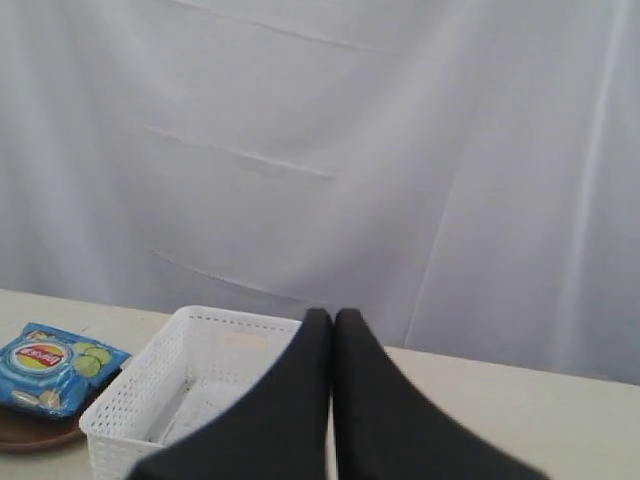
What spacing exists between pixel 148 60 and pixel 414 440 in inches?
36.19

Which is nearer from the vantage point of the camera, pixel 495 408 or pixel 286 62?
pixel 495 408

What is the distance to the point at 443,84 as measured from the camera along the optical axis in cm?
84.6

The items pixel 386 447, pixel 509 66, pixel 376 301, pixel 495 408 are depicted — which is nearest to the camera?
pixel 386 447

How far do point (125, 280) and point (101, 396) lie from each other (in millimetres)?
659

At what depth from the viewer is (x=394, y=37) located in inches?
33.02

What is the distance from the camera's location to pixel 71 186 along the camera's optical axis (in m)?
0.94

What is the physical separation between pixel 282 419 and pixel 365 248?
90.0cm

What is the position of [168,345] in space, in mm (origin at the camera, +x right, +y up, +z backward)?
(-158, -131, -520)

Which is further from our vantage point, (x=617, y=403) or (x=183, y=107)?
(x=183, y=107)

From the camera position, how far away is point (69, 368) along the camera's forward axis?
0.50 metres

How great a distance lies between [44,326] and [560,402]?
0.63 m

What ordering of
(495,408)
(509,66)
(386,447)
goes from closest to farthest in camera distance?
(386,447) < (495,408) < (509,66)

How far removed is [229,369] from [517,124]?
2.050ft

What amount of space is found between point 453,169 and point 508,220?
0.464 ft

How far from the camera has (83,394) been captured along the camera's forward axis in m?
0.49

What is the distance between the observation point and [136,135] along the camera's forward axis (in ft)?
2.98

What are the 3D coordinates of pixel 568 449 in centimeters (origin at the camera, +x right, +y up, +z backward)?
(27.3, -25.1, -54.5)

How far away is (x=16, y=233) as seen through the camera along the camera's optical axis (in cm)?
96.6

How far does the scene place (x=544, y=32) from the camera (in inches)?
31.49

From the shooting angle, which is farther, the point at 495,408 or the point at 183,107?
the point at 183,107

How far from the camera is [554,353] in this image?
3.222 ft

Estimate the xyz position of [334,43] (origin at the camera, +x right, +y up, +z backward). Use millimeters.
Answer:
(27, 306, -853)
